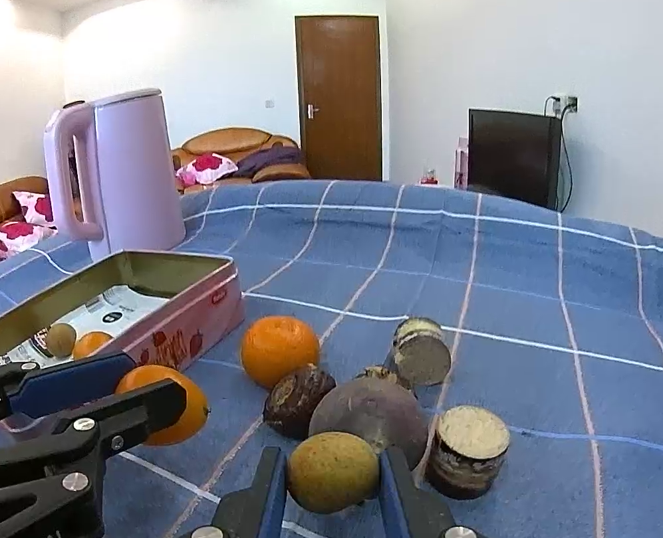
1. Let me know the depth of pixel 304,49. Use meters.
3.885 meters.
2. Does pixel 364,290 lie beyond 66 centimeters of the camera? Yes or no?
No.
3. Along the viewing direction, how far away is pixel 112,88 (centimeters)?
367.9 centimeters.
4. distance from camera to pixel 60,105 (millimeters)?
3520 millimeters.
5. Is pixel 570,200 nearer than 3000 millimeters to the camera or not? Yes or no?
Yes.
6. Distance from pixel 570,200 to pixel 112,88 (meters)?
4.328 meters.
